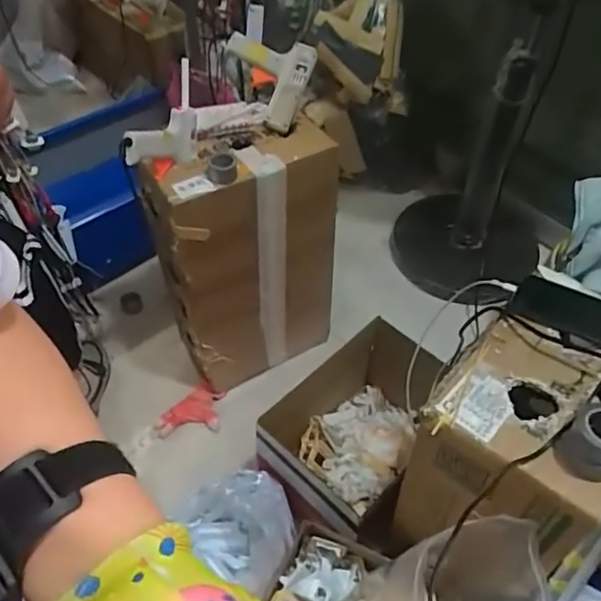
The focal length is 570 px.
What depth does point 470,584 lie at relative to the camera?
0.799m

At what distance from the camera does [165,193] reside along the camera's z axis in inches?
37.06

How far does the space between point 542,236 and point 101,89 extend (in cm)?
175.5

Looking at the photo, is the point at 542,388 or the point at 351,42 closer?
the point at 542,388

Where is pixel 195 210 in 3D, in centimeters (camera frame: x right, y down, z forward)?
(-18.7, -16.0, 100.9)

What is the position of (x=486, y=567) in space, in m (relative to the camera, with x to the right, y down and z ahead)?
(0.257, 0.369, 0.783)

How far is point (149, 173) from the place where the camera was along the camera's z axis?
38.73 inches

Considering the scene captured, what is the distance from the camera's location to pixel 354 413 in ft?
4.194

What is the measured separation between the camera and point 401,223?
1784 millimetres

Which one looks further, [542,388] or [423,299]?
[423,299]

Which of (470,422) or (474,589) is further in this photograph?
(474,589)

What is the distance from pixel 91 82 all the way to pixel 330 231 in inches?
63.81

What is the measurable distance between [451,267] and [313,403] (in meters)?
0.703

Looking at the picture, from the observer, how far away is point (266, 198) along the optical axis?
102.1 cm

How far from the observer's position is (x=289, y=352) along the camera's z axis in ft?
4.567

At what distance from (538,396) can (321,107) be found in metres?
1.378

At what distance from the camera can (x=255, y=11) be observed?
142.6cm

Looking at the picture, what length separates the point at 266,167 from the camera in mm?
1002

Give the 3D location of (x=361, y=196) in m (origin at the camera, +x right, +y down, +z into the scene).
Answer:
(0.208, -0.355, 1.928)

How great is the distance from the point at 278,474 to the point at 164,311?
601 mm

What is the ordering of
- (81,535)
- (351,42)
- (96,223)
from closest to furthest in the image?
(81,535), (96,223), (351,42)

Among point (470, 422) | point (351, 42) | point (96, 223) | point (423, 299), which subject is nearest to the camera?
point (470, 422)

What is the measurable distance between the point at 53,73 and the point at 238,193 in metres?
1.649
